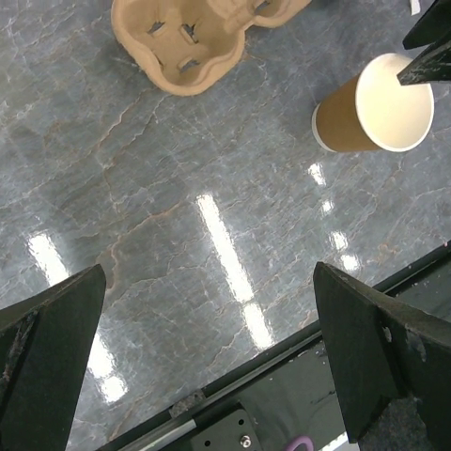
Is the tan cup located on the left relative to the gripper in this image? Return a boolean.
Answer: False
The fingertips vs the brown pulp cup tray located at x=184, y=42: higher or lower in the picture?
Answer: Lower
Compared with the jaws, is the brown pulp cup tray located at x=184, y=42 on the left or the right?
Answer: Left
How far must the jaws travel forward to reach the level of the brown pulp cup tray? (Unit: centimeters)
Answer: About 28.6 centimeters
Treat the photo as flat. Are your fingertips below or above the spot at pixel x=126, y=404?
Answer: Above
